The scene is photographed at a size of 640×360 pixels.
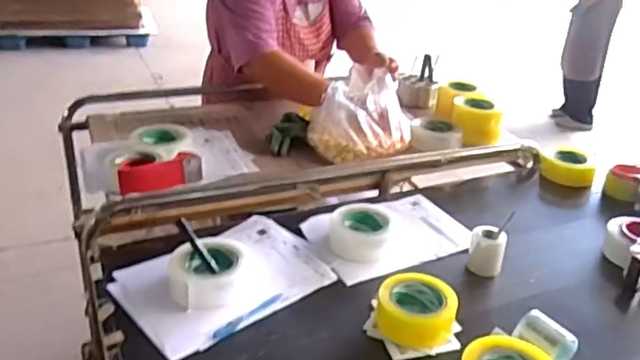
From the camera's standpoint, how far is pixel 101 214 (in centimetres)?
105.1

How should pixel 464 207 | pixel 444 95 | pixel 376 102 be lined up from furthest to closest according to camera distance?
1. pixel 444 95
2. pixel 376 102
3. pixel 464 207

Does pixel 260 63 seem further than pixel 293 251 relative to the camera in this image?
Yes

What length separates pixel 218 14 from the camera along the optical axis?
1530mm

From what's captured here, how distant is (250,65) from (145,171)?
1.386 feet

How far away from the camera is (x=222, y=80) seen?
5.363ft

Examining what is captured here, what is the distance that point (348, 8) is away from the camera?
1618mm

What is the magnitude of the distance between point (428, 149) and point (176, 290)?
0.682m

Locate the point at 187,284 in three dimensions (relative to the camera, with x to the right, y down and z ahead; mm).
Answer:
(-198, 156, 911)

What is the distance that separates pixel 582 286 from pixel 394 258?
344 millimetres

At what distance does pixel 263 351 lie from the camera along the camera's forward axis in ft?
2.707

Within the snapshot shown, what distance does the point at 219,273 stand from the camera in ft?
3.086

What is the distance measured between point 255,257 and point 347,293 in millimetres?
159

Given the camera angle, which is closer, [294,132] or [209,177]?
[209,177]

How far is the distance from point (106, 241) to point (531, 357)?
2.323 ft

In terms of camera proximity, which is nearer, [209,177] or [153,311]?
[153,311]

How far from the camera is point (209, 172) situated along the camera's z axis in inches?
47.73

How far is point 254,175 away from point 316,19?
24.78 inches

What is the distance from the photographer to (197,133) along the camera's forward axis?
4.427ft

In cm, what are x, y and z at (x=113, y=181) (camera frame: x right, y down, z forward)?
(-39.2, 0.1, 115.9)

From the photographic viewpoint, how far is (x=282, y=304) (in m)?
0.915

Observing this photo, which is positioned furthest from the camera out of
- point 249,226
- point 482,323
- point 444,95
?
point 444,95

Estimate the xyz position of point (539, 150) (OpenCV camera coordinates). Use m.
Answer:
(0.554, -0.074, 1.457)
